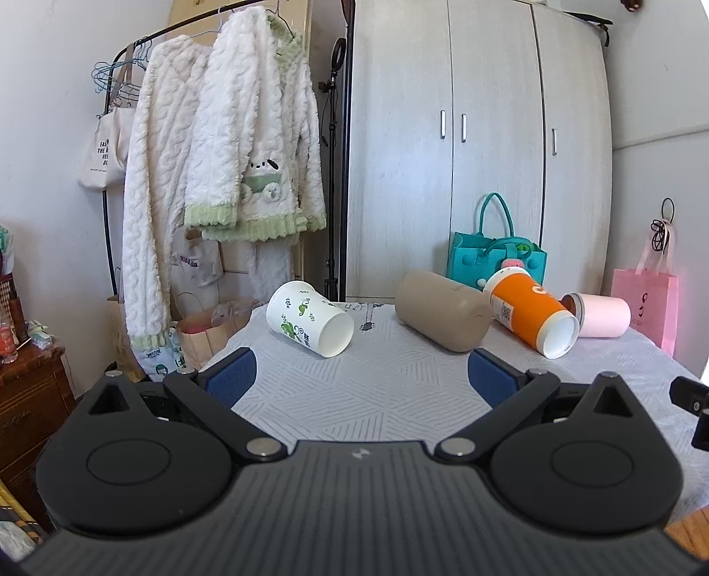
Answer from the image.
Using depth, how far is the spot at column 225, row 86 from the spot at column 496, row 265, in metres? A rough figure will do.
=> approximately 0.84 m
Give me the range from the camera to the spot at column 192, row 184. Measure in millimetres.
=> approximately 637 mm
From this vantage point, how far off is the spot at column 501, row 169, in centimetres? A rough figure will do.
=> approximately 102 cm
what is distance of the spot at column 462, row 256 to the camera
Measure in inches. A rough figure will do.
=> approximately 35 in
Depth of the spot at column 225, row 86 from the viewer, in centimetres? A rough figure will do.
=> approximately 60 cm
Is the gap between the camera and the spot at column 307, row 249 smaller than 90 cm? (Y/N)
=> N
